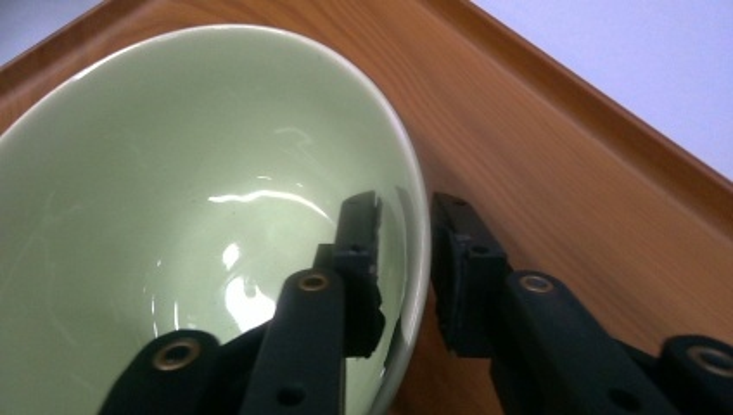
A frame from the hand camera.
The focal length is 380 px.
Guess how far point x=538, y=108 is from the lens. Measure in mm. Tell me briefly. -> The range from the camera to point x=538, y=108 is 149 millimeters.
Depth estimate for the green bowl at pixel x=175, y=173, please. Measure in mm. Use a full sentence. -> As far as I can tell, the green bowl at pixel x=175, y=173 is 159 millimeters from the camera.
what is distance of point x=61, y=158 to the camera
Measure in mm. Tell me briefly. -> Point x=61, y=158 appears at a camera distance of 123 millimeters.
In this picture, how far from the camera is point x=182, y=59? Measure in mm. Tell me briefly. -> The image puts point x=182, y=59 at a depth of 123 millimeters.
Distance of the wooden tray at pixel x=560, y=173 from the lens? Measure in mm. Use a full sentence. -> The wooden tray at pixel x=560, y=173 appears at a camera distance of 138 millimeters.
